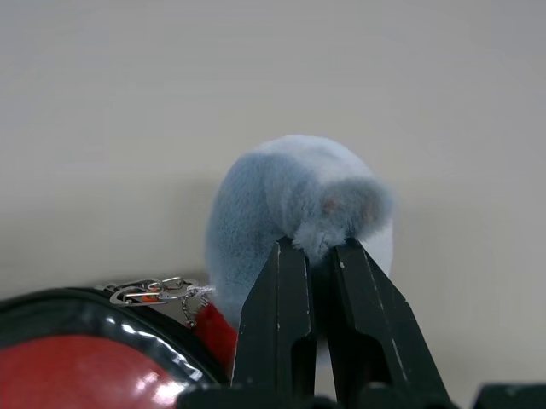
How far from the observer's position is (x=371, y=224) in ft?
0.285

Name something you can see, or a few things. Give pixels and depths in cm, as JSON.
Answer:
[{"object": "small metal clasp", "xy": [148, 291], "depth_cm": 17.6}, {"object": "grey-blue plush charm", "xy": [290, 200], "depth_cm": 9.0}]

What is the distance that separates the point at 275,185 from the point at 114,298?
11.9cm

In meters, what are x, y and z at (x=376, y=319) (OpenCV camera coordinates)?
(0.021, 0.022, 0.064)

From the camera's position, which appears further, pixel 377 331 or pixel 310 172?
pixel 310 172

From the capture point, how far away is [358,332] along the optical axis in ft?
0.202

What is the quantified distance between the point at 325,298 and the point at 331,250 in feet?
0.041

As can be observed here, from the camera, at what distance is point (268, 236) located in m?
0.098

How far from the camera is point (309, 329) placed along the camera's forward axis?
0.061 metres

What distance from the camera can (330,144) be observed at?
0.118 m

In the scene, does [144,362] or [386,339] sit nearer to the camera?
[386,339]

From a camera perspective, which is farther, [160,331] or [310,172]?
[160,331]

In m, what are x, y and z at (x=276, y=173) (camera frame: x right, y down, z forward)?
(0.002, -0.009, 0.101)

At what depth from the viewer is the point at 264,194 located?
0.335ft

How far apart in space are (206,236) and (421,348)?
76 mm

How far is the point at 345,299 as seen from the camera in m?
0.067

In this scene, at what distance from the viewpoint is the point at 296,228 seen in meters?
0.086

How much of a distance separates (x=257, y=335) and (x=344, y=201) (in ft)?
0.130
